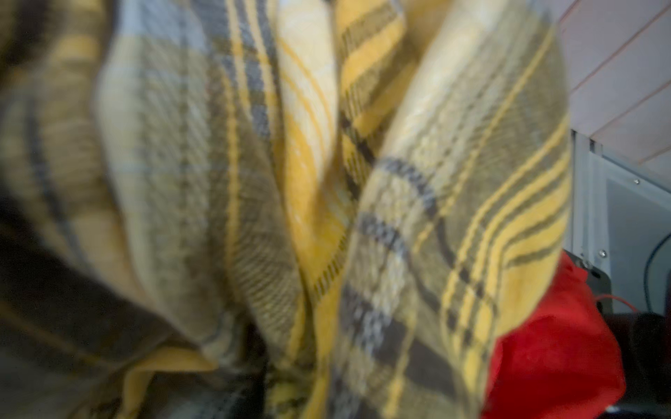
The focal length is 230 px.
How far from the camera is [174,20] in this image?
0.046 meters

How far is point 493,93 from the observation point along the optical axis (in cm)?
4.9

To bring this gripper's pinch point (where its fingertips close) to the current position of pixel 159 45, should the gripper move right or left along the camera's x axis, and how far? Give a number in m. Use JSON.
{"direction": "left", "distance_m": 0.033}

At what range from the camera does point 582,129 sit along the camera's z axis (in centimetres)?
35.1

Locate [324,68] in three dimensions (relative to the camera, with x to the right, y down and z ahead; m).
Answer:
(-0.001, -0.035, 0.060)

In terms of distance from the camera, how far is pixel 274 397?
0.199 feet

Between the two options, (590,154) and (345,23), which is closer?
(345,23)

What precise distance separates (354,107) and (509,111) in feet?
0.111

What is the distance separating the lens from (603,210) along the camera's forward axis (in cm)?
29.3

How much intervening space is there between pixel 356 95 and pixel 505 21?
3.2 centimetres

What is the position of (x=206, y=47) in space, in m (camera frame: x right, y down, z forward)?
(-0.027, -0.034, 0.051)

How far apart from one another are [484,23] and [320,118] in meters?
0.038

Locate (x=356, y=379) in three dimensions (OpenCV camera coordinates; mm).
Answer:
(5, 31, 47)

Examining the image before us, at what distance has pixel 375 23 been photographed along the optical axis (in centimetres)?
5.7

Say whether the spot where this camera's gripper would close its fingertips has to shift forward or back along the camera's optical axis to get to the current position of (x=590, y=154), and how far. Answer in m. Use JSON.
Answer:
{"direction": "forward", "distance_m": 0.242}

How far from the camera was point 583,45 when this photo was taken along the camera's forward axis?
0.981ft

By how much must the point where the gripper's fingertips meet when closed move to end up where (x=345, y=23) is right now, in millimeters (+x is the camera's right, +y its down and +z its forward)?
(5, -96, -34)

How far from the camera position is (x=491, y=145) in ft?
0.169

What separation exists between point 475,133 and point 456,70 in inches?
0.49

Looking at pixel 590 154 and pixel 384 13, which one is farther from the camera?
pixel 590 154

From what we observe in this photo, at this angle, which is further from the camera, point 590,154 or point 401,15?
point 590,154

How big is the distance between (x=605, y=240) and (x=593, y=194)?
2.47 inches

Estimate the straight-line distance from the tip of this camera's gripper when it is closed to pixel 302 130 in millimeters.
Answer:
79

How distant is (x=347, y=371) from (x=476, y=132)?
54mm

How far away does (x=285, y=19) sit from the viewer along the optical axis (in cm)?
6.1
